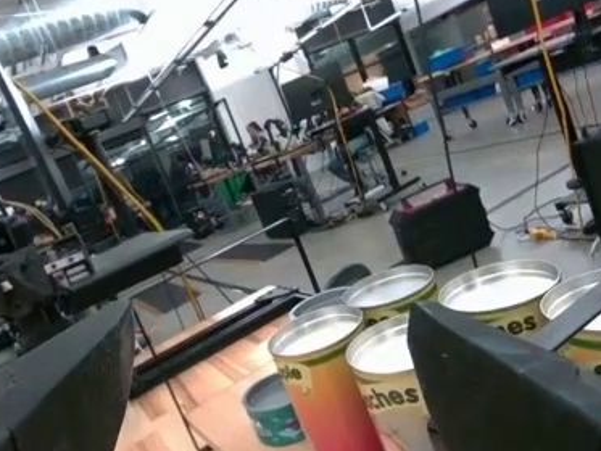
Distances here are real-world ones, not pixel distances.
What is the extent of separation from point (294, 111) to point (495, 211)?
202.8cm

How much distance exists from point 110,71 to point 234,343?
15.060ft

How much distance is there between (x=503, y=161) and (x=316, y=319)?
4.652 m

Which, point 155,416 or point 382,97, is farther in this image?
point 382,97

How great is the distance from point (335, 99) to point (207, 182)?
4.860 ft

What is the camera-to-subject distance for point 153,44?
4.843m

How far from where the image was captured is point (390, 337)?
0.323 m

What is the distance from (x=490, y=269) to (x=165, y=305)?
336.3 cm

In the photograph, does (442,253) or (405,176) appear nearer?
(442,253)

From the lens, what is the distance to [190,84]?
204.45 inches

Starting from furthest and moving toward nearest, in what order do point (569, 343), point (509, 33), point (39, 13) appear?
point (39, 13) > point (509, 33) > point (569, 343)

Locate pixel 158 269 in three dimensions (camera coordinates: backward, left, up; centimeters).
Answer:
(-116.7, 32.7, -10.2)

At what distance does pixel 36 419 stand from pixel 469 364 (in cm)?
6.6

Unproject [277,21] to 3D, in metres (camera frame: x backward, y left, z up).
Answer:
(-5.259, 0.242, 2.040)

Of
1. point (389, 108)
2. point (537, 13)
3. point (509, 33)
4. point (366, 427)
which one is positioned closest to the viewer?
point (366, 427)

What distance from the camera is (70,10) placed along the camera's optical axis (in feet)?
13.193

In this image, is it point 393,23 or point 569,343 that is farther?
point 393,23

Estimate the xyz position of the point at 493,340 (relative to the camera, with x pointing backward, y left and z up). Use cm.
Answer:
(-8.8, -3.0, -1.8)

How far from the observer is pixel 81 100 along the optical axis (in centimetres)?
484.5

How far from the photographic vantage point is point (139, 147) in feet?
16.572

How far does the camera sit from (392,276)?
40.3cm

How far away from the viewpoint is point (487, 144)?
5.515 metres

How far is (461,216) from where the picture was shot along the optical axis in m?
3.044
